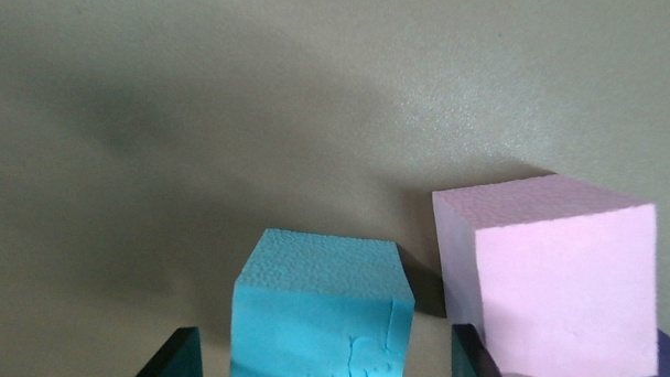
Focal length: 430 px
(1) Should I advise someone starting from the blue block @ (x=324, y=303) to search to the left in the image for the lilac-pink block @ (x=549, y=256)?
Solution: No
(2) If the lilac-pink block @ (x=549, y=256) were stacked directly on top of the blue block @ (x=324, y=303), which way would the lilac-pink block @ (x=549, y=256) have to shift sideways in the image: left or right?
Solution: Left
